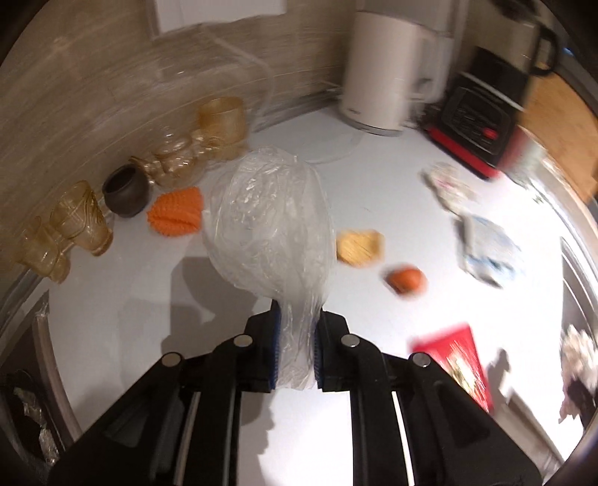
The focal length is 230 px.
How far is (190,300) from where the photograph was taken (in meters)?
0.212

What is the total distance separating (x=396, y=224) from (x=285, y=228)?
0.655 feet

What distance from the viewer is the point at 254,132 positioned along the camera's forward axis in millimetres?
388

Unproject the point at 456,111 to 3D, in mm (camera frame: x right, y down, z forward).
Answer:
(328, -269, 323)

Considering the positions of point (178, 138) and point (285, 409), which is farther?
point (178, 138)

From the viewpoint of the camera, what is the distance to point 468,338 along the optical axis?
179mm

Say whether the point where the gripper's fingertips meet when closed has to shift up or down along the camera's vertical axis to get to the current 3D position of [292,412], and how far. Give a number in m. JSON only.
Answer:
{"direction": "down", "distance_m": 0.107}

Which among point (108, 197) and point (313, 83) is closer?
point (108, 197)

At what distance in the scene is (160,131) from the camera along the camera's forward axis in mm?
275

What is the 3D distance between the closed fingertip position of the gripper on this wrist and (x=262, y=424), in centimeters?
12.2

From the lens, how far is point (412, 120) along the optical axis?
42.1cm

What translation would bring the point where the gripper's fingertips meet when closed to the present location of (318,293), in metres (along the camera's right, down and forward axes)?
(0.012, -0.010, -0.018)

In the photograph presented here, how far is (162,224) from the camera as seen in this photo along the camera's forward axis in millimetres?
234

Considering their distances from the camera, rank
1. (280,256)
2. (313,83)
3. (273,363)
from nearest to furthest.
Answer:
(273,363) < (280,256) < (313,83)

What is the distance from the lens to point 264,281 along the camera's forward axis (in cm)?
12.1

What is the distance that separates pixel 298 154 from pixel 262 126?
0.115 m

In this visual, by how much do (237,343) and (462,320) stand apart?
248 mm

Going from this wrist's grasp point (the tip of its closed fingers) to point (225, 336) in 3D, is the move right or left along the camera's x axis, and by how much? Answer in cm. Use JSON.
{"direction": "left", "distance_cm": 6.3}

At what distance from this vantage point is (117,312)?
196 millimetres

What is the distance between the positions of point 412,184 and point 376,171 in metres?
0.061

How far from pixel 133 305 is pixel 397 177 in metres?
0.399

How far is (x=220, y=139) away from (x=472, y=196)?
1.290ft

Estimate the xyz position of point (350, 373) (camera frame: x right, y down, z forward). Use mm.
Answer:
(18, 42, 65)

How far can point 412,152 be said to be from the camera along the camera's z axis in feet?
1.228

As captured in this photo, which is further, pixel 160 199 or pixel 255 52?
pixel 255 52

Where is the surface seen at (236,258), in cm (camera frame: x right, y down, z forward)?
(-3.4, 0.8, 13.0)

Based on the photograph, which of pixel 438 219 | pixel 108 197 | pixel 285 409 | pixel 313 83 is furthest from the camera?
pixel 313 83
